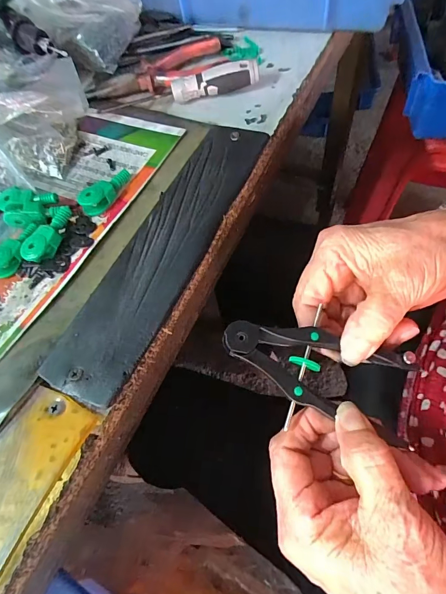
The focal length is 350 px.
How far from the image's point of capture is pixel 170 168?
0.923ft

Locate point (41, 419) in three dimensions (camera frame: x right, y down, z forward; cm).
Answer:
(-9.9, 6.7, 19.3)

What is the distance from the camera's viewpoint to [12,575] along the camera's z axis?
6.42 inches

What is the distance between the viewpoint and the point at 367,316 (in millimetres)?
187

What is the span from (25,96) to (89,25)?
5.68 inches

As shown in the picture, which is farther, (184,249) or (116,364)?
(184,249)

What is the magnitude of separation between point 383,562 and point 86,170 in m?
0.320

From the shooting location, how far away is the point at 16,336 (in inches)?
8.60

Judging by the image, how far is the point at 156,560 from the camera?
30.4 centimetres

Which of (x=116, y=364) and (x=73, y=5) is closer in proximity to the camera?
(x=116, y=364)

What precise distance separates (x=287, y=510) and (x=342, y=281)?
0.127 m

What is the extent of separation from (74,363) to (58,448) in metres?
0.044

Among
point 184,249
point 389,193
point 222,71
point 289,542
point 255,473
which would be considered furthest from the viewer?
point 389,193

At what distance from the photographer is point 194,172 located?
10.33 inches

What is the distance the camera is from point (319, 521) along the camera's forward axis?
0.161 m

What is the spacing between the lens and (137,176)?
0.282m

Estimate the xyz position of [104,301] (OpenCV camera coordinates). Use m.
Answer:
(-0.073, 0.003, 0.216)

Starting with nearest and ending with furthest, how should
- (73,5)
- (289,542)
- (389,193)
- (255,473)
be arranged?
(289,542) → (73,5) → (255,473) → (389,193)

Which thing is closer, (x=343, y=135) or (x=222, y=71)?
(x=222, y=71)

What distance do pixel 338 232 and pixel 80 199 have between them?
184 millimetres

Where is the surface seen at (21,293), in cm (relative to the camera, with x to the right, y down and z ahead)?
(-13.6, -0.2, 23.9)

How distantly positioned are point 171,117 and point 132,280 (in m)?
0.183

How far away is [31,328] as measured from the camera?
0.723 ft
